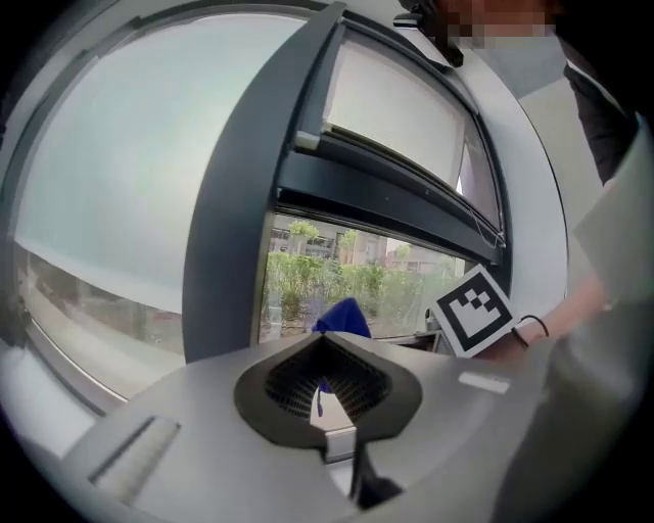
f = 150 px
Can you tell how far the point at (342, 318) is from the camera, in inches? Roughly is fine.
7
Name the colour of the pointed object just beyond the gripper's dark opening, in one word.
blue
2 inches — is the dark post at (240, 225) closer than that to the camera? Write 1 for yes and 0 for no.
0
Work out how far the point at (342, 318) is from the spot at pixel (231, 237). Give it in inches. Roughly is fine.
6
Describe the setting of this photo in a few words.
indoors, by a window
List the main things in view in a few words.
windows, blinds, blue object, square marker, person's arm, greenery
